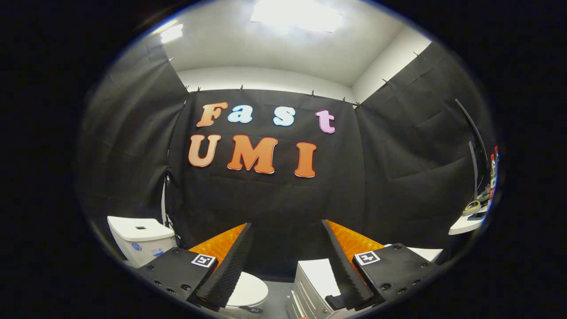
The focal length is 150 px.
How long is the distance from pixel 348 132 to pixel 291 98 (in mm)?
709

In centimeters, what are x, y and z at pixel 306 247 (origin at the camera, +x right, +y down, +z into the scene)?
(14.8, 75.2, 97.9)

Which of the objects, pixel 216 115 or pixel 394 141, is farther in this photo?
pixel 216 115

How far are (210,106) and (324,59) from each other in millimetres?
2091

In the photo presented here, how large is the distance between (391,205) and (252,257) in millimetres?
1218

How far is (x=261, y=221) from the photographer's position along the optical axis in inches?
40.36

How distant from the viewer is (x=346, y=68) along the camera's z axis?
1.90 metres

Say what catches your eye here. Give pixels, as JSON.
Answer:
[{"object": "square marker", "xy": [203, 259]}]

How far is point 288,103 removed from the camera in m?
1.35

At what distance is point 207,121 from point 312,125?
104.6 cm

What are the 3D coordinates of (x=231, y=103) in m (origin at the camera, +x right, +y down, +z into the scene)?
(-0.599, -0.743, 1.312)

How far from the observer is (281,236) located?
39.34 inches

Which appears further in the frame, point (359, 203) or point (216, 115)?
point (216, 115)

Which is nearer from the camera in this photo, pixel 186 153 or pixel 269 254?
pixel 269 254

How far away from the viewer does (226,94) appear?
135.5cm

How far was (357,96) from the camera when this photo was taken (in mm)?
2139

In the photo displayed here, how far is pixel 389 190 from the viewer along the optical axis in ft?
3.06

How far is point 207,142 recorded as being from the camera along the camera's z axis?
1171mm
